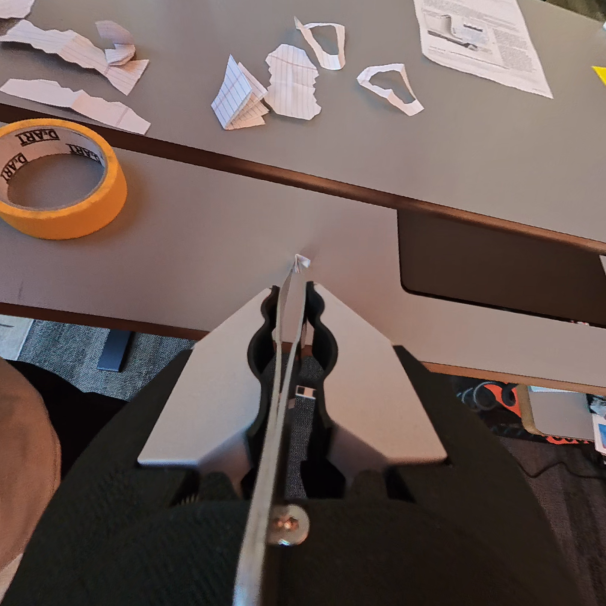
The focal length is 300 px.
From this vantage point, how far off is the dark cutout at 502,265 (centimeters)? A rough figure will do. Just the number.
32
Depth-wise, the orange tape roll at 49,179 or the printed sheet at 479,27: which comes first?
orange tape roll
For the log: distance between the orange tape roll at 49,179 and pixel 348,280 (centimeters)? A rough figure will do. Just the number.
26
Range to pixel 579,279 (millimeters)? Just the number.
339
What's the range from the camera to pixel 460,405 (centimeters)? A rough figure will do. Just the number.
8
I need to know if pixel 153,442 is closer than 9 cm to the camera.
Yes
